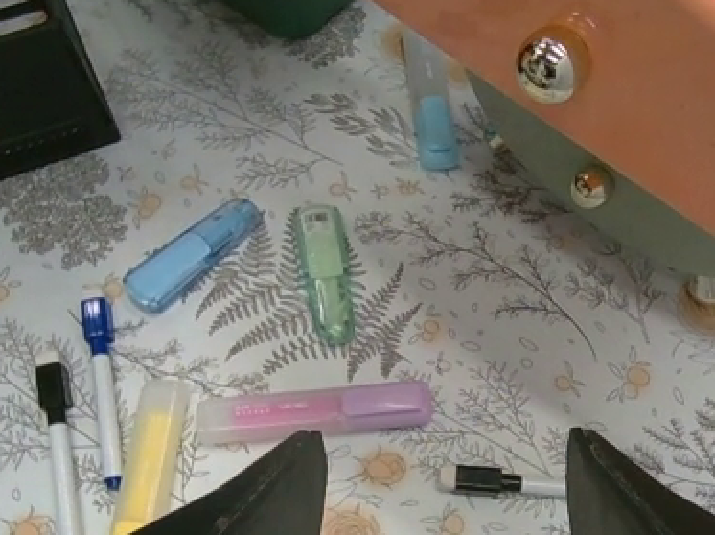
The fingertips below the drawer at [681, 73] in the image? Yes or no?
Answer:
Yes.
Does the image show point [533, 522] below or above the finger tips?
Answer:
In the image, point [533, 522] is below the finger tips.
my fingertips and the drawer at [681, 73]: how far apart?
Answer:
It measures 13.4 cm.
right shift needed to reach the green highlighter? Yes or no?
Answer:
No.
